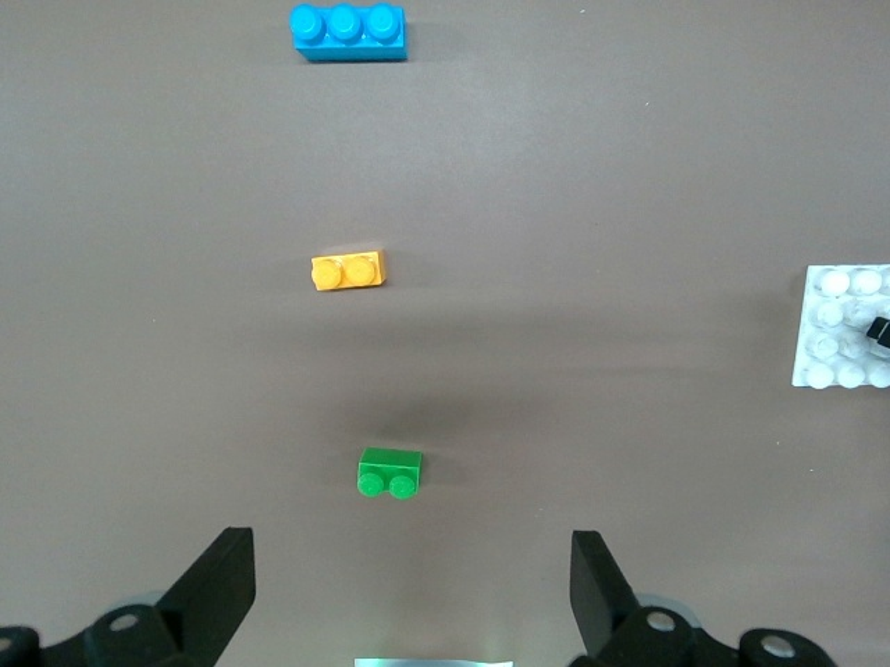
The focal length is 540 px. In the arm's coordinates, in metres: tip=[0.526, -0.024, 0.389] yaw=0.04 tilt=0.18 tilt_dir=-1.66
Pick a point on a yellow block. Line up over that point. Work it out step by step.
Yellow block: at (363, 270)
Spot straight below the gripper: (447, 296)
Gap right in the picture ≈ -0.078 m
Gap up in the picture ≈ 0.032 m
Picture right, in the arm's axes = (cos(yaw), sin(yaw)) = (cos(0.04), sin(0.04)) = (0.999, 0.040)
Picture up, in the arm's axes = (-sin(yaw), cos(yaw)) = (-0.040, 0.999)
Move = gap right × picture right + gap up × picture up = -0.078 × (0.999, 0.040) + 0.032 × (-0.040, 0.999) = (-0.079, 0.029) m
Target = tip + move = (0.526, -0.024) + (-0.079, 0.029) = (0.447, 0.005) m
Length of the move = √((-0.079)² + 0.029²) = 0.084 m
Lined up before the move (within 0.02 m)? 0.084 ≥ 0.02, so no
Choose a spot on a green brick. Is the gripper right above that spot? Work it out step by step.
Green brick: at (391, 471)
Spot straight below the gripper: (447, 296)
Gap right in the picture ≈ -0.060 m
Gap up in the picture ≈ -0.174 m
Picture right, in the arm's axes = (cos(yaw), sin(yaw)) = (cos(0.04), sin(0.04)) = (0.999, 0.040)
Picture up, in the arm's axes = (-sin(yaw), cos(yaw)) = (-0.040, 0.999)
Move = gap right × picture right + gap up × picture up = -0.060 × (0.999, 0.040) + (-0.174) × (-0.040, 0.999) = (-0.053, -0.176) m
Target = tip + move = (0.526, -0.024) + (-0.053, -0.176) = (0.473, -0.200) m
Length of the move = √((-0.053)² + (-0.176)²) = 0.184 m
Lined up (within 0.02 m)? 0.184 ≥ 0.02, so no
